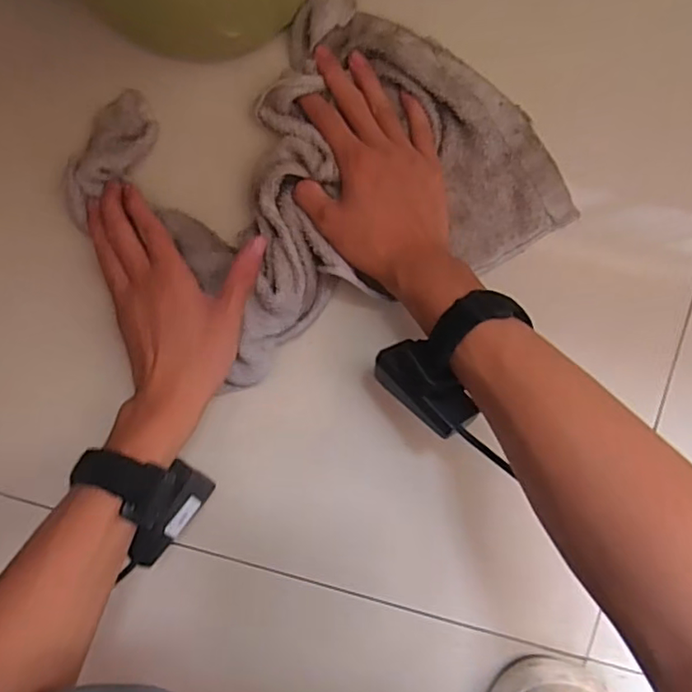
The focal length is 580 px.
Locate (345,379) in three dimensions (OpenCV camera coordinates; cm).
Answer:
(-0.1, 2.5, 44.6)

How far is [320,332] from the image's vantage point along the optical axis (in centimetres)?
43.5

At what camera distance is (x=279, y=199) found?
0.40 metres

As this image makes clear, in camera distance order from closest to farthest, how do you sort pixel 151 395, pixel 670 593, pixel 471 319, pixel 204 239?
pixel 670 593
pixel 471 319
pixel 151 395
pixel 204 239

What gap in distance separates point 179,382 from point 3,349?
6.95 inches

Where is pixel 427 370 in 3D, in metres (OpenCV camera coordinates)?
(0.050, 0.015, 0.359)

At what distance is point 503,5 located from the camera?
58.8 cm

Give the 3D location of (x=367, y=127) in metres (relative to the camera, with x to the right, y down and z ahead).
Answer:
(0.015, -0.153, 0.397)

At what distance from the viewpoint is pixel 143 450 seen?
351 millimetres

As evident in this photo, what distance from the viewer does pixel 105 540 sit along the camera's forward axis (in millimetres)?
324

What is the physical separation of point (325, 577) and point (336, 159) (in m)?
0.32

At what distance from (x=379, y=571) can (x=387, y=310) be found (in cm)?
20.4

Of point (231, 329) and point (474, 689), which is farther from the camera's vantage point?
point (474, 689)

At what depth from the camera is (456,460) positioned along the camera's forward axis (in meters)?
0.45

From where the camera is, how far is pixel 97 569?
319 mm

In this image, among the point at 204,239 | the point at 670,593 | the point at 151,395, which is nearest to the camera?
the point at 670,593

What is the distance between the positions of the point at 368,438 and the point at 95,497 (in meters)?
0.20

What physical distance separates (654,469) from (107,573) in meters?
0.29

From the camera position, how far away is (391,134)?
40.1 cm

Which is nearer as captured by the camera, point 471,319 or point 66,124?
point 471,319

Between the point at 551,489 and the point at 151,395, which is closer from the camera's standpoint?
the point at 551,489

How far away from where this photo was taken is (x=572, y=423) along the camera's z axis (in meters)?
0.28

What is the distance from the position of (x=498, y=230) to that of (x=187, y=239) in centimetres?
22.7
